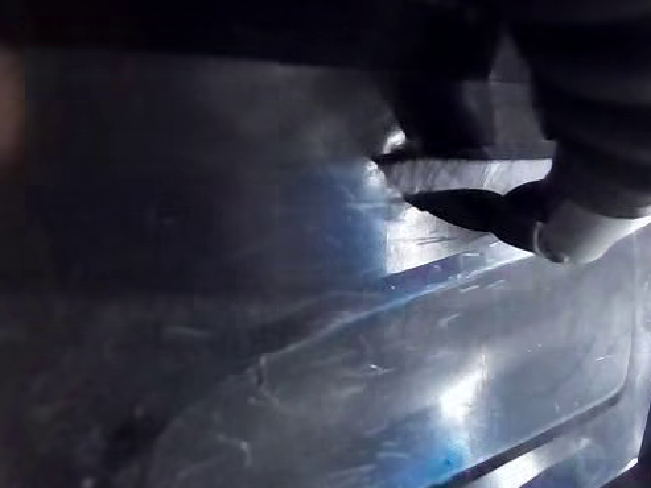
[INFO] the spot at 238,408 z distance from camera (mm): 94
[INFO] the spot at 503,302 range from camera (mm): 117
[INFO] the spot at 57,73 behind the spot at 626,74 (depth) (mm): 28
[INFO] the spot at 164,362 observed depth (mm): 87
